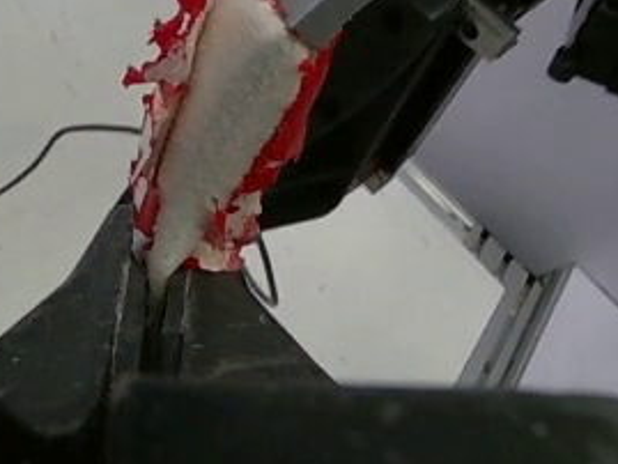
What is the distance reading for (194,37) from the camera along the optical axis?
108mm

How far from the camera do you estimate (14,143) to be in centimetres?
60.1

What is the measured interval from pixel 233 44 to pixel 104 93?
580 millimetres

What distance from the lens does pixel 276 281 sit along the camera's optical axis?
2.239ft

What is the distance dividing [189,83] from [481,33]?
16.3 centimetres

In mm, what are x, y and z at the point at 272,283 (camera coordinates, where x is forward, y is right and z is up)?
(678, -28, -37)

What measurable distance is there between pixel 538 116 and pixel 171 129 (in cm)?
71.7

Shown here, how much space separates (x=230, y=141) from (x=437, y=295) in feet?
2.213

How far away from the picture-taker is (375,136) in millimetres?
288

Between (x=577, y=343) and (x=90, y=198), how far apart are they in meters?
0.457

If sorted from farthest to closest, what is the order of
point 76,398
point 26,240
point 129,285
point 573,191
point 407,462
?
point 573,191
point 26,240
point 129,285
point 76,398
point 407,462

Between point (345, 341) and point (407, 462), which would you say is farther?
point (345, 341)

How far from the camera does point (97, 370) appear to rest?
8.3 centimetres

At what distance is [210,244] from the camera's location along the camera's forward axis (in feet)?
0.378

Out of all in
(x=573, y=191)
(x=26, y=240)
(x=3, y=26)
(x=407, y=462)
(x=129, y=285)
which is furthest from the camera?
(x=573, y=191)

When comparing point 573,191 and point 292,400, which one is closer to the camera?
point 292,400

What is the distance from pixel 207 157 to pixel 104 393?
0.040 metres

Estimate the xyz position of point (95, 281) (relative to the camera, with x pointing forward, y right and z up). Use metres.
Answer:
(0.108, -0.026, -0.006)

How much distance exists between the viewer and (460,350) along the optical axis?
75.9cm

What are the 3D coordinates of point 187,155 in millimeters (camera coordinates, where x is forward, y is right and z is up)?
(110, -15, 9)

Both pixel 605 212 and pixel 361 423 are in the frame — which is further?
pixel 605 212

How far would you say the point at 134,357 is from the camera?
0.294 feet

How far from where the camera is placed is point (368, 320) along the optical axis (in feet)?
2.356
